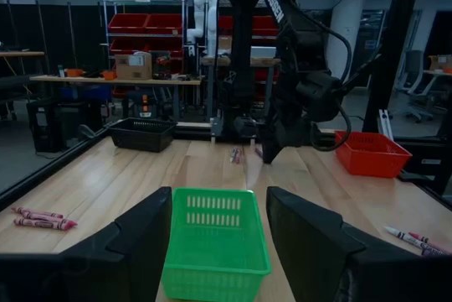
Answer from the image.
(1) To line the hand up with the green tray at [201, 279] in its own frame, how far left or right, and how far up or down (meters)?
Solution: Left 0.009 m; down 0.140 m
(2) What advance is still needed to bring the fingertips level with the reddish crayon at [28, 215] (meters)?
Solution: 0.246 m
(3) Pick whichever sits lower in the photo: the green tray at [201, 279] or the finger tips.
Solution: The green tray at [201, 279]
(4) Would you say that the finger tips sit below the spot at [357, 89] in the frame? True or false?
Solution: True
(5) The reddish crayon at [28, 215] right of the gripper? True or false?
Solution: False
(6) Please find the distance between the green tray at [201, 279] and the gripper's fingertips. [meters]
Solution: 0.172 m
